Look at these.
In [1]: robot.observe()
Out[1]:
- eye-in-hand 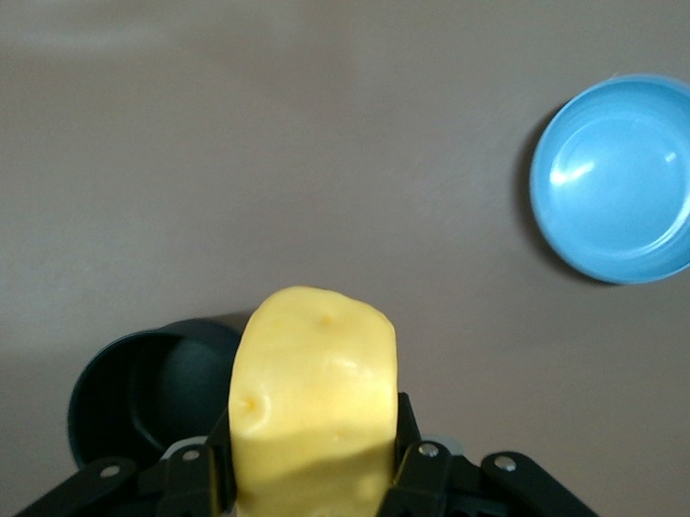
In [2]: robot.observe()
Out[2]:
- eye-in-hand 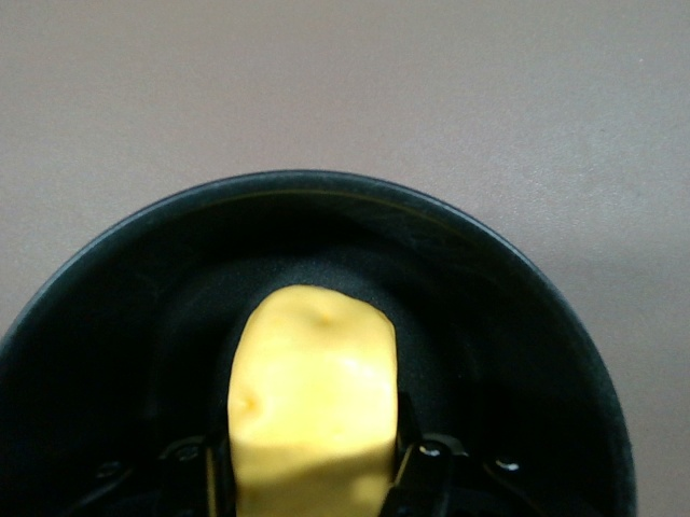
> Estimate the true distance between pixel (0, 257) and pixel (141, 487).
0.145 m
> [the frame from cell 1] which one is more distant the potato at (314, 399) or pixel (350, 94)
pixel (350, 94)
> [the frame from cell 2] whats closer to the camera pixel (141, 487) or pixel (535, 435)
pixel (141, 487)
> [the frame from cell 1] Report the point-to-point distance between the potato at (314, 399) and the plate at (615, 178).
0.423 m
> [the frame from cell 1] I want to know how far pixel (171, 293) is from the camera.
0.436 m
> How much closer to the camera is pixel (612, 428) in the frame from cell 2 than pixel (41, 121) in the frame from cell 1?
0.325 m
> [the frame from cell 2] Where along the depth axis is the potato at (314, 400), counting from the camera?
0.119 m
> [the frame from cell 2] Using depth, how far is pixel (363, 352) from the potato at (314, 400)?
0.020 m
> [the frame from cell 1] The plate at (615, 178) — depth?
0.414 m
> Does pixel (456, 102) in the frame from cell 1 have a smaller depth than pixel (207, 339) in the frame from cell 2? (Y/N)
N
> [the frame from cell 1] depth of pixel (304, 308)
0.134 m
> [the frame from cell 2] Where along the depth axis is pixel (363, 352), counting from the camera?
0.125 m
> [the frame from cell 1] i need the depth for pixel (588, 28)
0.416 m
